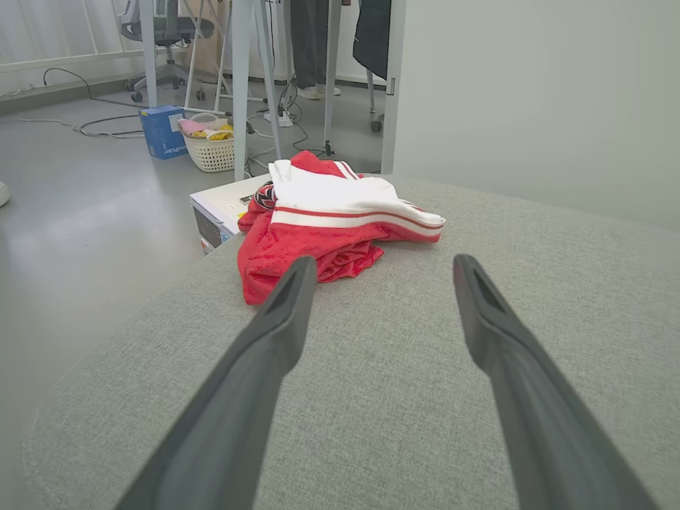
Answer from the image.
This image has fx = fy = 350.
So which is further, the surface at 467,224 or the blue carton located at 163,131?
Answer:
The blue carton located at 163,131.
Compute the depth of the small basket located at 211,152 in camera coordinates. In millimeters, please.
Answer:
1256 millimeters.
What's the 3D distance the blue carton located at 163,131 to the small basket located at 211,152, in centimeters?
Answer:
28.3 centimeters.
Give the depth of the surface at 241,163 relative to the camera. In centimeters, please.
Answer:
108.1 centimeters.
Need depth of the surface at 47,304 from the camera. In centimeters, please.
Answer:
84.7 centimeters.
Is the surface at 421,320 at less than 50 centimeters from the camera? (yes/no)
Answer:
Yes.
